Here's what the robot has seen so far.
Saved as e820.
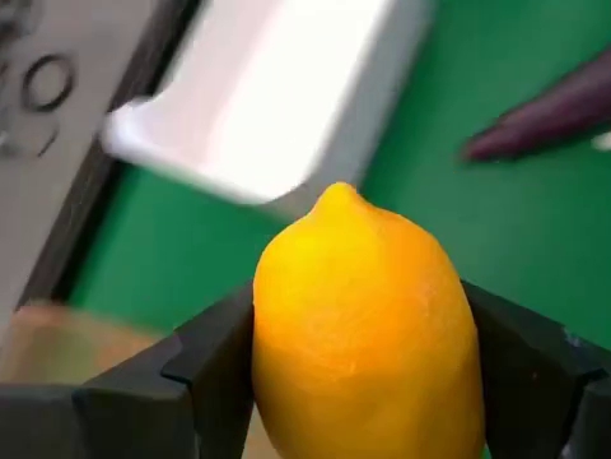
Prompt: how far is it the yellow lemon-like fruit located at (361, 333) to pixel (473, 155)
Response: 20 cm.

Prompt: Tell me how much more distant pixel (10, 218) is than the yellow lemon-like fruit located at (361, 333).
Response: 160 cm.

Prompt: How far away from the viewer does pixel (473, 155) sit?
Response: 24 cm.

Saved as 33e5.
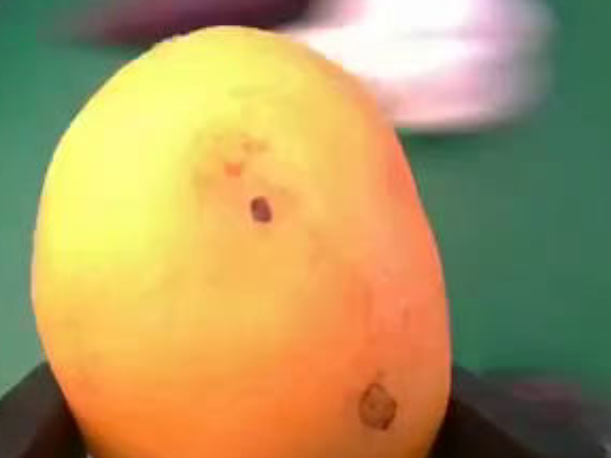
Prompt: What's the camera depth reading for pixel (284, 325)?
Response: 8 cm.

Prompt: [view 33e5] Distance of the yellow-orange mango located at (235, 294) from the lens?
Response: 8 cm.

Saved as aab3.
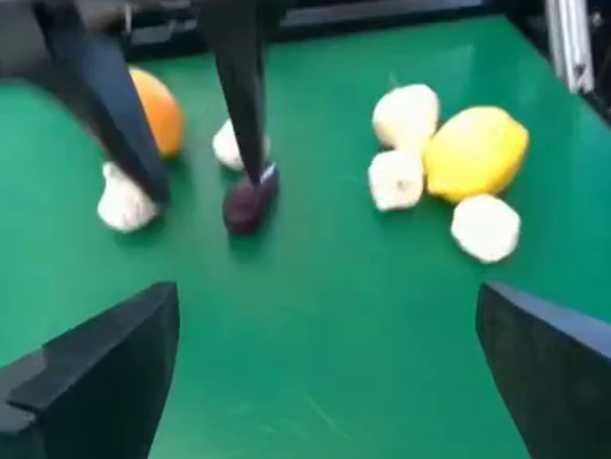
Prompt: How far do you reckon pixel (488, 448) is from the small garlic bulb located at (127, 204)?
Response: 22 cm.

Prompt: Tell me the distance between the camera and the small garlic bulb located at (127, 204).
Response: 29 cm.

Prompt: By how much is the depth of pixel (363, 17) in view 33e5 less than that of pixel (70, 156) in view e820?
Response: 139 cm.

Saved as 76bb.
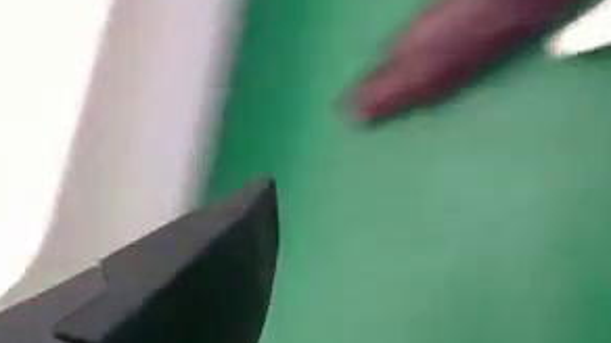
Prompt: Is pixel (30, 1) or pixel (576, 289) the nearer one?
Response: Pixel (576, 289).

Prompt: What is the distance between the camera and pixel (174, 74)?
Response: 22 cm.

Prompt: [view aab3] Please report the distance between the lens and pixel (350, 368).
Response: 25 cm.

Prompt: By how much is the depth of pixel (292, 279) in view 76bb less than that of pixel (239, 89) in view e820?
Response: 8 cm.

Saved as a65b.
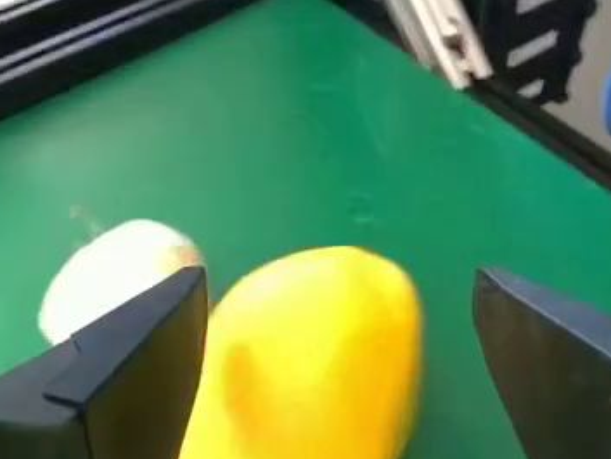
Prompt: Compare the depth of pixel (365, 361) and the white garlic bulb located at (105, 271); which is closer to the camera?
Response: Pixel (365, 361).

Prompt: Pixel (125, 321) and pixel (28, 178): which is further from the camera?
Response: Pixel (28, 178).

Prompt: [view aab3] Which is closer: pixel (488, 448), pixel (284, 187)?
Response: Pixel (488, 448).

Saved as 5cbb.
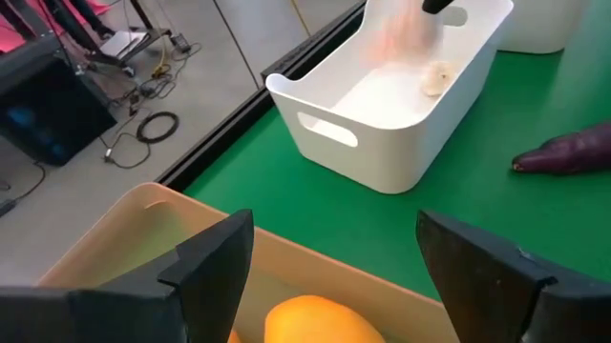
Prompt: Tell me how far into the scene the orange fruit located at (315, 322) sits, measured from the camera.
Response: 16 cm.

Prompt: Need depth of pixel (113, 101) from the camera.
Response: 222 cm.

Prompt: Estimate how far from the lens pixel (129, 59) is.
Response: 264 cm.

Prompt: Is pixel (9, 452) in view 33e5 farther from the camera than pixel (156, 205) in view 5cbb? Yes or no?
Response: No.

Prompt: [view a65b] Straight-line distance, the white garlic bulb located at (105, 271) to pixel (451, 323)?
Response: 9 cm.

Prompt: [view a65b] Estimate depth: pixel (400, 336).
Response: 11 cm.

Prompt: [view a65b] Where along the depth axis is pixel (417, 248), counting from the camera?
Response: 16 cm.

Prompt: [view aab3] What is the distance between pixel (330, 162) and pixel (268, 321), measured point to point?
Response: 12 cm.

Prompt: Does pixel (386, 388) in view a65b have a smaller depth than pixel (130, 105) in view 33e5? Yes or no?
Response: No.

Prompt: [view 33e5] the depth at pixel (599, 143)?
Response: 26 cm.

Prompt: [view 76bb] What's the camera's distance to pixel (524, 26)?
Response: 21 cm.

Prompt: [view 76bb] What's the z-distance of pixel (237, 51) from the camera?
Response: 26 cm.

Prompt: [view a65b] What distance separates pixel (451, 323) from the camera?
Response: 15 cm.

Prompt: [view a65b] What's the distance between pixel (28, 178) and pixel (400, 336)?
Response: 16 cm.

